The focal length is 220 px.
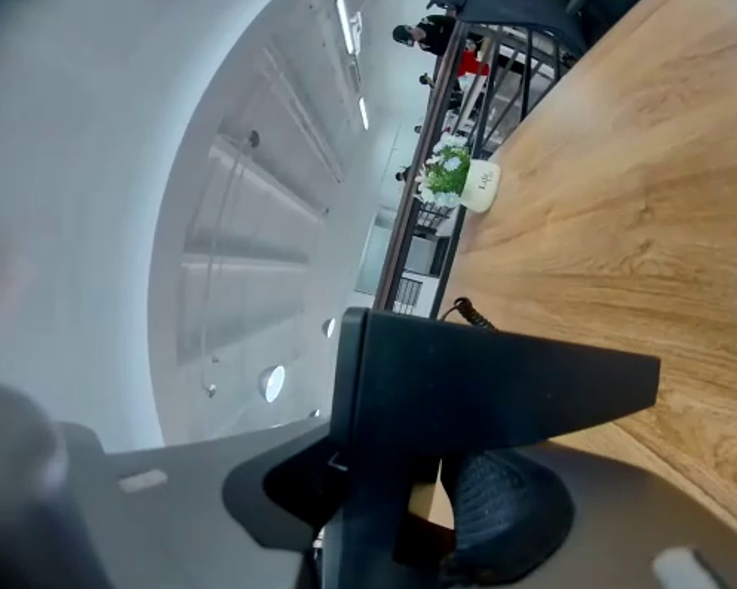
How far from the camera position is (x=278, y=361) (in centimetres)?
479.2

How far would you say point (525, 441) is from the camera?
0.07 m

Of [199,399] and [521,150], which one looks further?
[199,399]

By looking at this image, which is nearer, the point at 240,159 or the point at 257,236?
the point at 240,159

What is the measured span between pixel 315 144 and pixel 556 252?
178.42 inches

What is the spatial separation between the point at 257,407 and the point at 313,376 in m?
1.66

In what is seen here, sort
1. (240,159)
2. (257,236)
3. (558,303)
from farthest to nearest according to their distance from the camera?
(257,236)
(240,159)
(558,303)

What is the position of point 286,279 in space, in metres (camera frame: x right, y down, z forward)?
(-1.681, -0.314, 4.571)

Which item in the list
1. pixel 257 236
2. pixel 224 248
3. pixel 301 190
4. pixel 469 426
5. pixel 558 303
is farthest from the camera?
pixel 301 190

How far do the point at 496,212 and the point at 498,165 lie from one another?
15.4 cm

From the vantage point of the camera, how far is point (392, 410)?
6.9 centimetres

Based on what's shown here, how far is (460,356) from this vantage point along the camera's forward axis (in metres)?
0.07

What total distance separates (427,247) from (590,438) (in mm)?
5503

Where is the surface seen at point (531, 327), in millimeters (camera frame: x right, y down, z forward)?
(199, 38, 230)

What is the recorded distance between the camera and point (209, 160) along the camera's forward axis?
6.586 ft

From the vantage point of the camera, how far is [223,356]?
10.158 feet

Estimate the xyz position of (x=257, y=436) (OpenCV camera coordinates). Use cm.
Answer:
(-4.5, 5.4, 7.4)

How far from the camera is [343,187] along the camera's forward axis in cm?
497.2

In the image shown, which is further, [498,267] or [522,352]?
[498,267]

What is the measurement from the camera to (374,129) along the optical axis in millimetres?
4324

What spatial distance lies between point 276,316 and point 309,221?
2.08 metres

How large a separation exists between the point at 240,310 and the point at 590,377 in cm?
397.0

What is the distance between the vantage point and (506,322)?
0.965 feet
